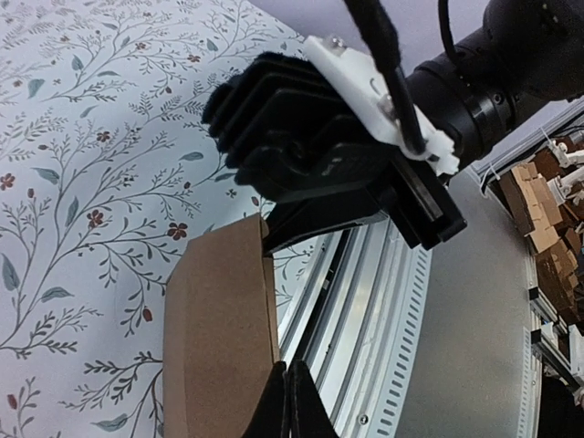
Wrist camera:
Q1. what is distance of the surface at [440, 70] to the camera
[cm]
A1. Close to 13 cm.

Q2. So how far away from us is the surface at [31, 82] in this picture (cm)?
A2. Roughly 24 cm from the viewpoint.

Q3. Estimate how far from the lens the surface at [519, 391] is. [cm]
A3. 40 cm, roughly.

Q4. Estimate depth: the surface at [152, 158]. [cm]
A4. The depth is 28 cm.

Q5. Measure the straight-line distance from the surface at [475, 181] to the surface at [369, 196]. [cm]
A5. Around 64 cm.

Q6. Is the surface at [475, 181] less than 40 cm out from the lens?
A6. no

